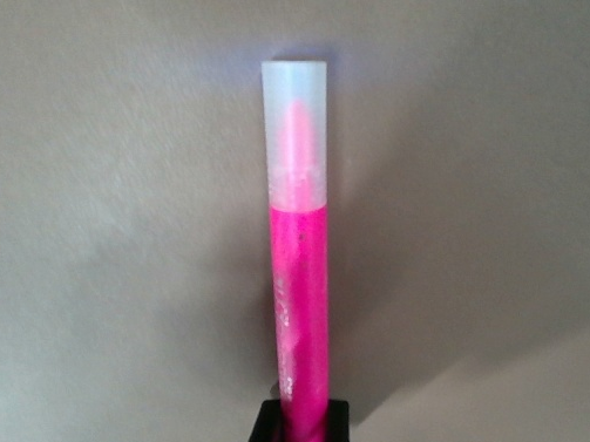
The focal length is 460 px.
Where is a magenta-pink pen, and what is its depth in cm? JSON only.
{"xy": [293, 83], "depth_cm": 10.3}
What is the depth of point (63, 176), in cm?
12.4
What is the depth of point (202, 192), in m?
0.128
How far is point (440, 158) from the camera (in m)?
0.125
